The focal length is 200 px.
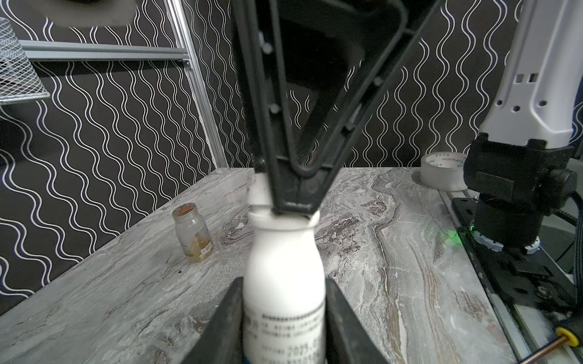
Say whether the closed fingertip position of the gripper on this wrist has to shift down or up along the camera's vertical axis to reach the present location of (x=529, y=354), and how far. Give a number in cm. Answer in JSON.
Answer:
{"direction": "down", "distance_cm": 11.2}

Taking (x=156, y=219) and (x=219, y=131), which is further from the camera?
(x=219, y=131)

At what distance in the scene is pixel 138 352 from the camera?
0.256 meters

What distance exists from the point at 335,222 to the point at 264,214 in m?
0.358

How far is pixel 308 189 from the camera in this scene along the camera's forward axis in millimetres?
69

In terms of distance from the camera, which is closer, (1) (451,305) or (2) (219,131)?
(1) (451,305)

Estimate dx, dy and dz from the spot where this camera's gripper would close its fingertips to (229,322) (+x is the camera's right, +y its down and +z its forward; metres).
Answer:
(-0.019, -0.002, -0.023)

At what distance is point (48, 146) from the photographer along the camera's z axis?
432 mm

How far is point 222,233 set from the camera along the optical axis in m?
0.439

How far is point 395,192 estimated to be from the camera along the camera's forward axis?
1.502ft

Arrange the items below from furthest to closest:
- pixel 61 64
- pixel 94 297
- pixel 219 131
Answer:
pixel 219 131 > pixel 61 64 > pixel 94 297

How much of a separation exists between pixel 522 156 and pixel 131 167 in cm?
77.6

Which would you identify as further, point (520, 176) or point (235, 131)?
point (235, 131)

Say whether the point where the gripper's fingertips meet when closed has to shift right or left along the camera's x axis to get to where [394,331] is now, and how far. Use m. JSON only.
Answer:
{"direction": "right", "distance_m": 0.122}

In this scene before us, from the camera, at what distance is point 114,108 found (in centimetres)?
54.0

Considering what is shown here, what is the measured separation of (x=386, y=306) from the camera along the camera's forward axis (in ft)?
0.829

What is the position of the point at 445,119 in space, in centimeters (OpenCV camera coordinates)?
(40.2, -12.0, 51.3)

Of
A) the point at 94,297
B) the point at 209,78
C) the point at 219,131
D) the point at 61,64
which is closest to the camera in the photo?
the point at 94,297

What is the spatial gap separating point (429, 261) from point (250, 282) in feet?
1.060

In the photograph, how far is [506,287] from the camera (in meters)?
0.237

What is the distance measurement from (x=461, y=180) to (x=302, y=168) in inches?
19.48

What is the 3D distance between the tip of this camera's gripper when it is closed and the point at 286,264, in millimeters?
29

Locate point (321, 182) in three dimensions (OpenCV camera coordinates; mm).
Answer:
(12, 4, 70)

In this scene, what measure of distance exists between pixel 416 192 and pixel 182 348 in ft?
1.582

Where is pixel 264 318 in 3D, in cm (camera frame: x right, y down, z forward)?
(-0.8, 4.8, 7.1)

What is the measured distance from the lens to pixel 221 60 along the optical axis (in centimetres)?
69.1

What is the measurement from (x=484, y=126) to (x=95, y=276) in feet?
2.200
